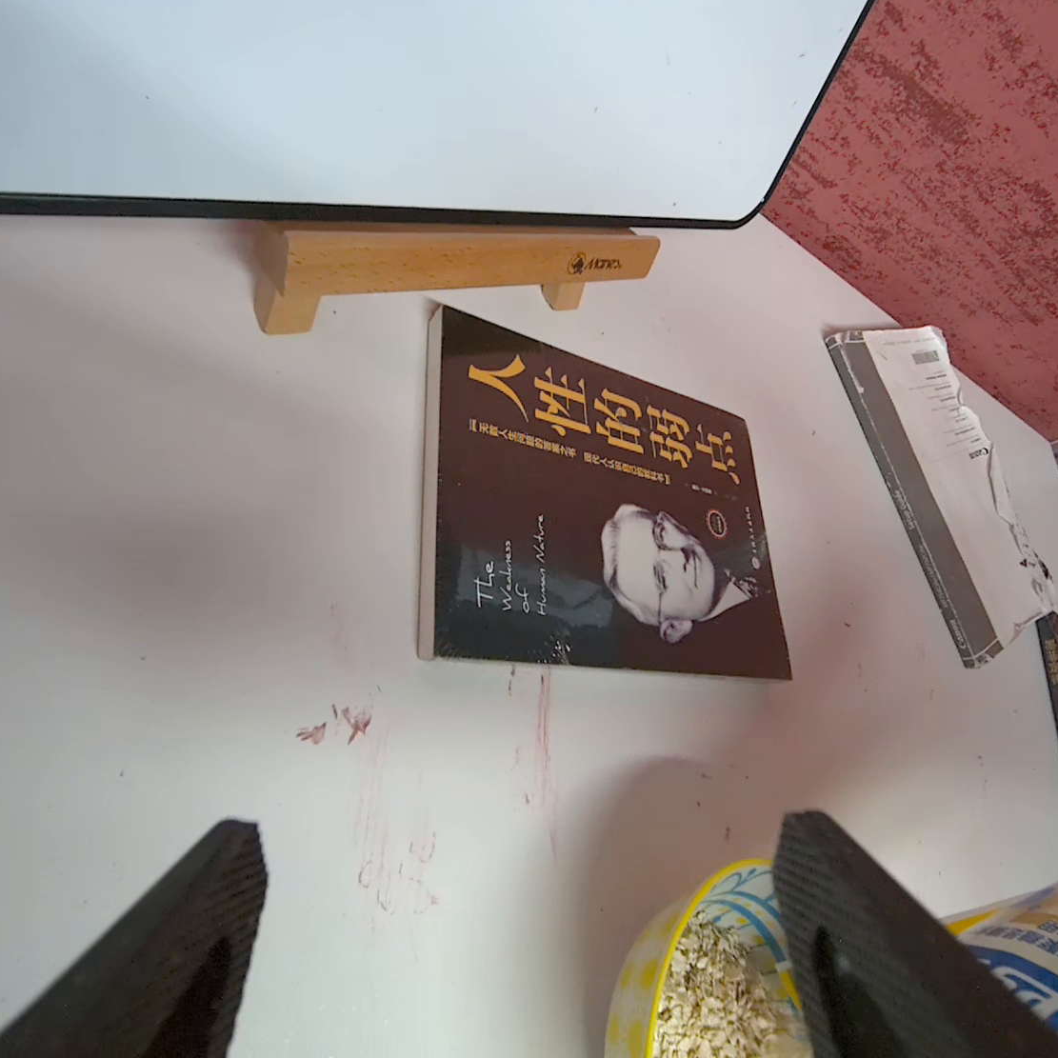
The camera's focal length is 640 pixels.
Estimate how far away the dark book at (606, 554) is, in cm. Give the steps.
Real span ≈ 14.5 cm
Edges: (599, 667), (618, 371)
Apparent span = √((618 − 599)² + (667 − 371)²) = 297 px
Depth = focal length × real span ÷ apparent span = 640 × 14.5 ÷ 297 = 31.2 cm
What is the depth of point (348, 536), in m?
0.242
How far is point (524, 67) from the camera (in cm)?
23.1
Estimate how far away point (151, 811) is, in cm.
18.4
